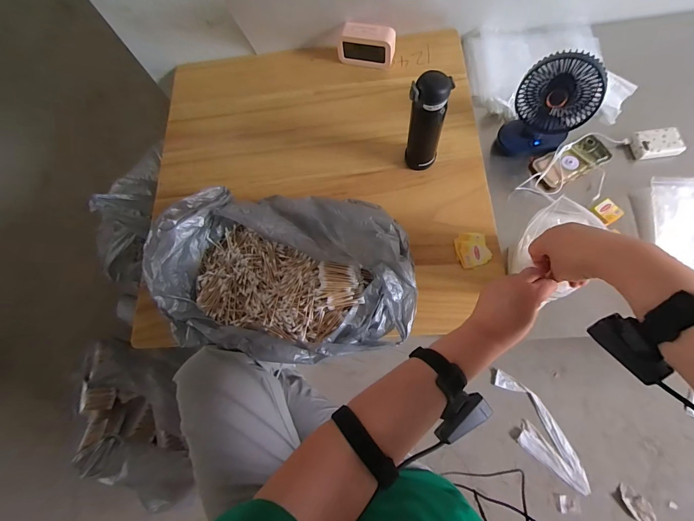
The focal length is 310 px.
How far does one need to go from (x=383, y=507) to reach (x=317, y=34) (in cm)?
98.3

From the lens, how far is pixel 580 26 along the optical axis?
0.830 meters

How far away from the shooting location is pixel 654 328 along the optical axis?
291 mm

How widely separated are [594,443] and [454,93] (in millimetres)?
1066

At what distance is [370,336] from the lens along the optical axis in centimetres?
58.1

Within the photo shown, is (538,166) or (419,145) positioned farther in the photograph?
(538,166)

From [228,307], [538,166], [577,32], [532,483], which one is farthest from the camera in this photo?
[532,483]

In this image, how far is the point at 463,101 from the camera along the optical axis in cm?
72.7

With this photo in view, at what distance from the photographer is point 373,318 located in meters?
0.587

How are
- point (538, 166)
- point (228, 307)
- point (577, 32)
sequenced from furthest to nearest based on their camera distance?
1. point (577, 32)
2. point (538, 166)
3. point (228, 307)

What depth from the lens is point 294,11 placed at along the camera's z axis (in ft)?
2.457

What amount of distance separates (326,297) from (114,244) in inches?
27.41

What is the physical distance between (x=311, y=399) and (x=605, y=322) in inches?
18.90

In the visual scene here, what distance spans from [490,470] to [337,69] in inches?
47.86

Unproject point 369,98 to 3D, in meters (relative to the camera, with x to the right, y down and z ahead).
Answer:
(0.056, -0.408, 0.794)

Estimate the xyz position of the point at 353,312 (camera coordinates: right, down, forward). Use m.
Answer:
(0.012, 0.098, 0.595)

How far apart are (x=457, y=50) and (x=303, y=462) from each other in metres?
0.928

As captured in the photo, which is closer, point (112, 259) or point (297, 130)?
point (297, 130)

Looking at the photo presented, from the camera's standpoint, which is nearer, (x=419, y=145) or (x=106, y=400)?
(x=419, y=145)

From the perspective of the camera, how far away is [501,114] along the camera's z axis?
0.756 m

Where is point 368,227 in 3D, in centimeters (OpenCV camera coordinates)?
(3.9, -6.0, 58.2)

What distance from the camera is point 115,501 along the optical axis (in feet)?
3.695

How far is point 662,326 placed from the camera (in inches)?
11.23
